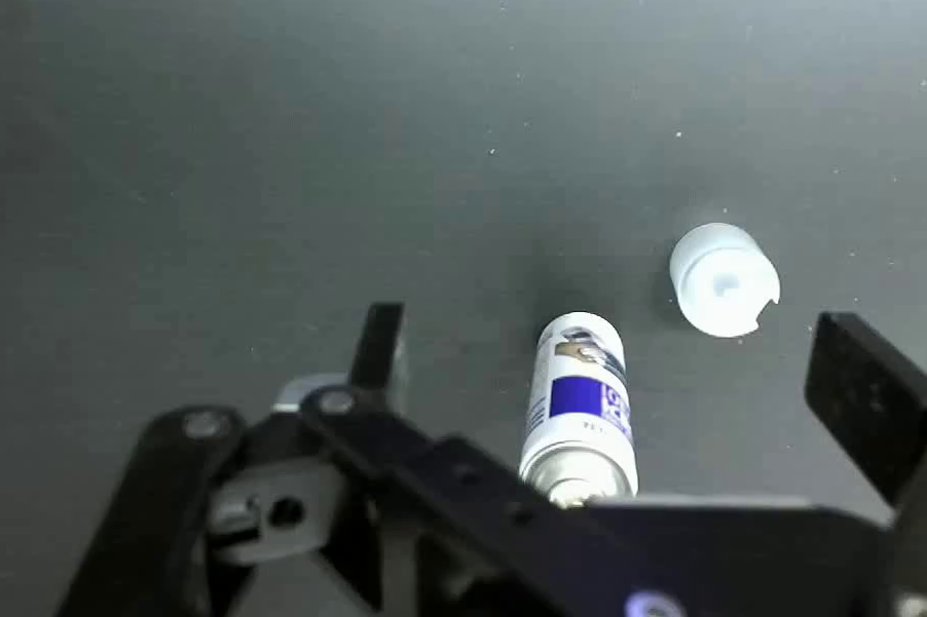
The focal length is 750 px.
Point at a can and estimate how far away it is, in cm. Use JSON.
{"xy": [578, 449], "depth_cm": 37.4}
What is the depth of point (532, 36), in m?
0.478
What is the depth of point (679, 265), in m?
0.485
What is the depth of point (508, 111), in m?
0.496
